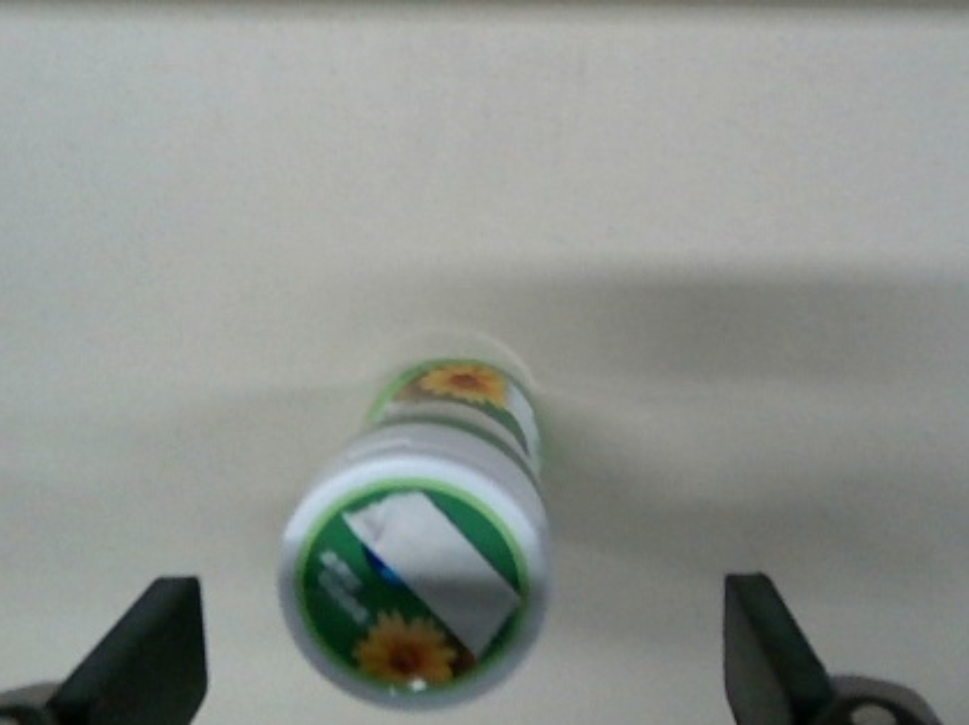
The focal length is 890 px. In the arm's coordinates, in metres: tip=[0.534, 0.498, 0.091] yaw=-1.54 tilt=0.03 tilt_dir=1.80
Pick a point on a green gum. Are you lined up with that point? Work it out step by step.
Green gum: at (417, 581)
Going straight down, the gripper lands at: (468, 581)
Error right in the image ≈ -0.007 m
Error up in the image ≈ 0.005 m
Image right, in the arm's axes = (cos(yaw), sin(yaw)) = (cos(-1.54), sin(-1.54)) = (0.031, -1.000)
Image up, in the arm's axes = (-sin(yaw), cos(yaw)) = (1.000, 0.031)
Move = error right × image right + error up × image up = -0.007 × (0.031, -1.000) + 0.005 × (1.000, 0.031) = (0.005, 0.007) m
Goal = tip + move = (0.534, 0.498) + (0.005, 0.007) = (0.539, 0.505) m
Length of the move = √(0.005² + 0.007²) = 0.009 m
Lined up (within 0.02 m)? 0.009 < 0.02, so yes
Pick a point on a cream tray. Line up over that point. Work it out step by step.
Cream tray: at (813, 185)
Going straight down, the gripper lands at: (468, 581)
Error right in the image ≈ 0.088 m
Error up in the image ≈ 0.064 m
Image right, in the arm's axes = (cos(yaw), sin(yaw)) = (cos(-1.54), sin(-1.54)) = (0.031, -1.000)
Image up, in the arm's axes = (-sin(yaw), cos(yaw)) = (1.000, 0.031)
Move = error right × image right + error up × image up = 0.088 × (0.031, -1.000) + 0.064 × (1.000, 0.031) = (0.067, -0.086) m
Goal = tip + move = (0.534, 0.498) + (0.067, -0.086) = (0.601, 0.412) m
Length of the move = √(0.067² + (-0.086)²) = 0.109 m
Lined up to begin with (within 0.02 m)? 0.109 ≥ 0.02, so no
